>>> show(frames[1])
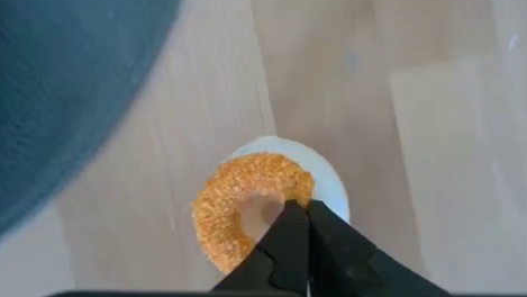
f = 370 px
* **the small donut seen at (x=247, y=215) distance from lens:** 123 millimetres
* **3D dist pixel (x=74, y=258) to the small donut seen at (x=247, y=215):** 79 millimetres
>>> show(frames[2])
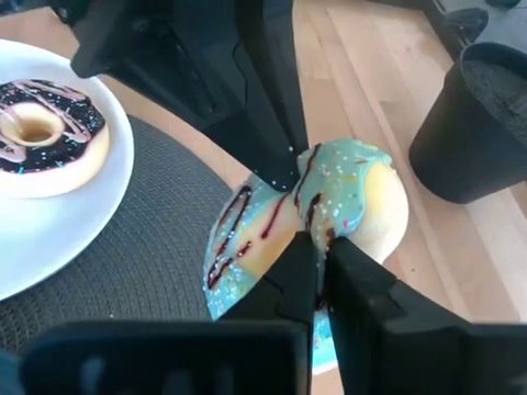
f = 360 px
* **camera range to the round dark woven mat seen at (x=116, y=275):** 218 millimetres
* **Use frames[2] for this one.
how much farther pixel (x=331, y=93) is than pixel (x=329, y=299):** 266 millimetres
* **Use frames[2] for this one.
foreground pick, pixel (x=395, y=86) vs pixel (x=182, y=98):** pixel (x=182, y=98)
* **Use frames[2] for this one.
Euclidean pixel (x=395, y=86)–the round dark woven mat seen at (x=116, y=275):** 341 millimetres
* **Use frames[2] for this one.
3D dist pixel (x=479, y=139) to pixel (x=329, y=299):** 225 millimetres
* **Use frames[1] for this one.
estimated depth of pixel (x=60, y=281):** 147 millimetres
